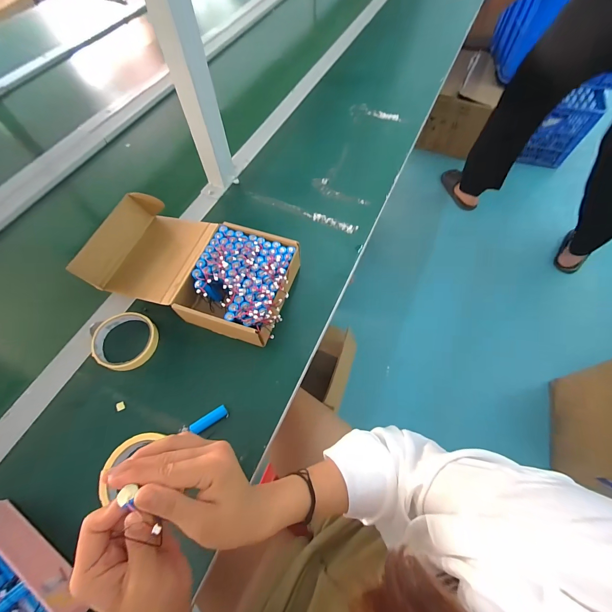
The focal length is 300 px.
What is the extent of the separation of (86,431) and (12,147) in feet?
3.111

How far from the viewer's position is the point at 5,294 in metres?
0.662

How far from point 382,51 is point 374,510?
116.6cm

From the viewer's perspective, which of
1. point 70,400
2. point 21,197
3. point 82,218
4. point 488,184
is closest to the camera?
point 70,400

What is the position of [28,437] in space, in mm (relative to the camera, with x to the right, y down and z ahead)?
(-362, 172, 392)

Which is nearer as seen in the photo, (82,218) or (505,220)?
(82,218)

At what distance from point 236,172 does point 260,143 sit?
10.2 centimetres

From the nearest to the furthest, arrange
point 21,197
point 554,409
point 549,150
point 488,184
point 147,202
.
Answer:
point 147,202
point 21,197
point 554,409
point 488,184
point 549,150

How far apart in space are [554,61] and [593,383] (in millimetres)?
1038

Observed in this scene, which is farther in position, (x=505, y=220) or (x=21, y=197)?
(x=505, y=220)

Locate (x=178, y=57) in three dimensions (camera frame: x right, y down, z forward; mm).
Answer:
(-176, -340, 412)

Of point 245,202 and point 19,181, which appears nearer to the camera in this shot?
point 245,202

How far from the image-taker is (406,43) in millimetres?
942

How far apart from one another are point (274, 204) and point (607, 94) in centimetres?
200.7

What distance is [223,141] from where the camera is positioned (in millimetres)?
538

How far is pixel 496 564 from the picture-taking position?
0.641 ft

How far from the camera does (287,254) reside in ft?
1.504

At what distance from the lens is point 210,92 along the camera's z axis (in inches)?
18.34

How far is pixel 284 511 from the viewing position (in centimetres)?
26.5

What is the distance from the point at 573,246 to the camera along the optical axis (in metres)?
1.339

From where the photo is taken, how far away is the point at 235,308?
0.418m

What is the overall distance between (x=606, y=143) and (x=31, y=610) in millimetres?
1711

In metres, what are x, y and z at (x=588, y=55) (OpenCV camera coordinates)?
(0.854, -0.759, 0.909)
